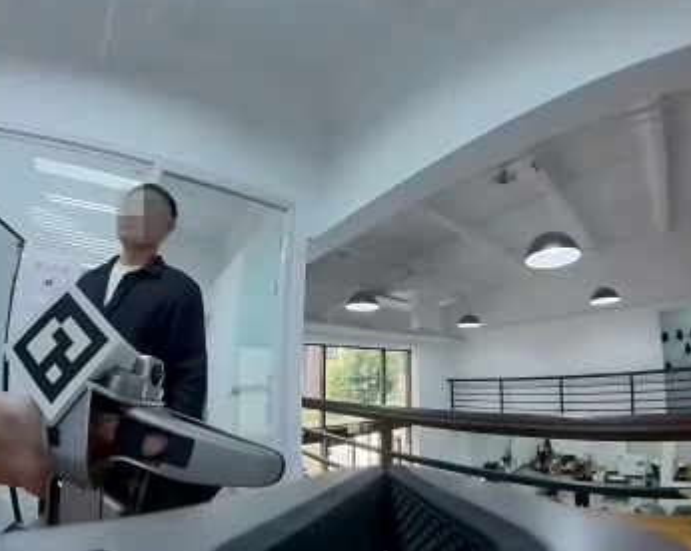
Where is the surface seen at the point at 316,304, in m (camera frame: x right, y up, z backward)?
(-0.525, -0.512, -5.423)

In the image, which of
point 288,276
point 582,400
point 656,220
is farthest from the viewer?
point 582,400

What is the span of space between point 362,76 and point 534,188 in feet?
9.19

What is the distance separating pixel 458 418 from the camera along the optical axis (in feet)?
3.54

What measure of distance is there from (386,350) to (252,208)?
4.98 metres

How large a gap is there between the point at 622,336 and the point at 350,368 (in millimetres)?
5733

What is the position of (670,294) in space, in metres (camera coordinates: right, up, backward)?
(5.932, -0.114, -3.691)

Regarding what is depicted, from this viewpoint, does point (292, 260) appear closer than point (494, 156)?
No

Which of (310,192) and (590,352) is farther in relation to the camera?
(590,352)

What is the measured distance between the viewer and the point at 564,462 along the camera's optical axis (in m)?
4.45

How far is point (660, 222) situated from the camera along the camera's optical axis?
3.60 metres

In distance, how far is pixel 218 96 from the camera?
2202mm

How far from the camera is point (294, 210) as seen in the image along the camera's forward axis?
233.8 cm

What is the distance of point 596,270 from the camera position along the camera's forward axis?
4.82 metres

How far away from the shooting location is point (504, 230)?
4.73 m

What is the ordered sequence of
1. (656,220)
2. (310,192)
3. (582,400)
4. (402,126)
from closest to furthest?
(402,126) < (310,192) < (656,220) < (582,400)

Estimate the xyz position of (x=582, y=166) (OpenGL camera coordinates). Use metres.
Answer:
(2.949, 1.518, -3.119)

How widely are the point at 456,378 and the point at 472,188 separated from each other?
16.600ft

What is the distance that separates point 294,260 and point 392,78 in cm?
154.2

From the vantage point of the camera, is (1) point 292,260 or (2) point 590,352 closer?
(1) point 292,260

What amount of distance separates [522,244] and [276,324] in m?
4.91

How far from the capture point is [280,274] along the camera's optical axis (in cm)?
218.4

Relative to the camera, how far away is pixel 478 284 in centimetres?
661.1
